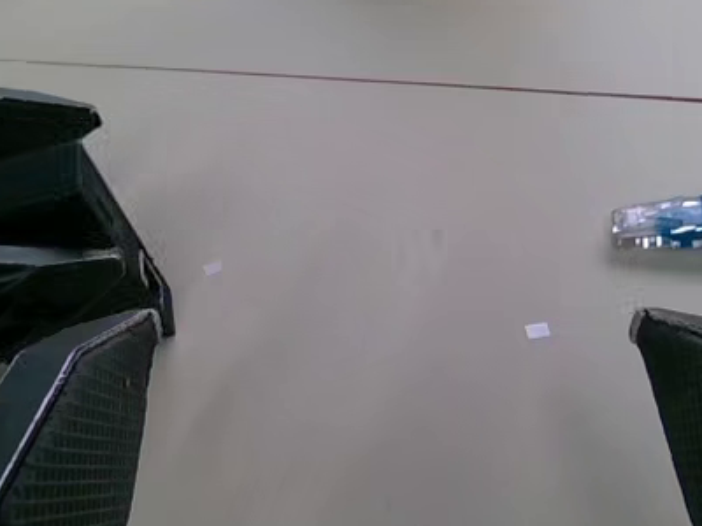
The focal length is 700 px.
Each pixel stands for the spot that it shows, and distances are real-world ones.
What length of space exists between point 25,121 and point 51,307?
0.197 ft

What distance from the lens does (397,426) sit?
0.149 m

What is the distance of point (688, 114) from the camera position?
0.200 meters

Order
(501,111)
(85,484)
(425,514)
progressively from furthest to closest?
(501,111) → (425,514) → (85,484)

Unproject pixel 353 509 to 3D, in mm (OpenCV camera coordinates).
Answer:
(1, 50, 137)

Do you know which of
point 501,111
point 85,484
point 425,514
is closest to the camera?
point 85,484

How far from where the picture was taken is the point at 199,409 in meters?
0.158

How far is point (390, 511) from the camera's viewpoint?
0.445 feet

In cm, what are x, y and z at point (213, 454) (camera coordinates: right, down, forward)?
(-3.0, 4.3, 15.0)

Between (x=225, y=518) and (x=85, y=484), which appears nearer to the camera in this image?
(x=85, y=484)

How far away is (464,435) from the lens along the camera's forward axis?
0.144 meters

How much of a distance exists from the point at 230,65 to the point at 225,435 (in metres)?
0.160

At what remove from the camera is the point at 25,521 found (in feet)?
0.193

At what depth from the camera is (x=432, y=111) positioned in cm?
22.3

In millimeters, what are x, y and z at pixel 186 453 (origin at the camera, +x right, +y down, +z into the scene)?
(-37, 42, 151)

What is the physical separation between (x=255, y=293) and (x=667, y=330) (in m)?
0.108

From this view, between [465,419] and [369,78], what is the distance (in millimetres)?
139

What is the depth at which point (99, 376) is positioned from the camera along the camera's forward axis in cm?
7.8

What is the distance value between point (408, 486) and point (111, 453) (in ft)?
0.247

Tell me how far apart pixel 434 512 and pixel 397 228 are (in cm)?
8.1

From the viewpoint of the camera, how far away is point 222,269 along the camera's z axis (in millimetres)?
187

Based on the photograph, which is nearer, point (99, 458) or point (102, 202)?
point (99, 458)

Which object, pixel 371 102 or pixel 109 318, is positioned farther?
pixel 371 102
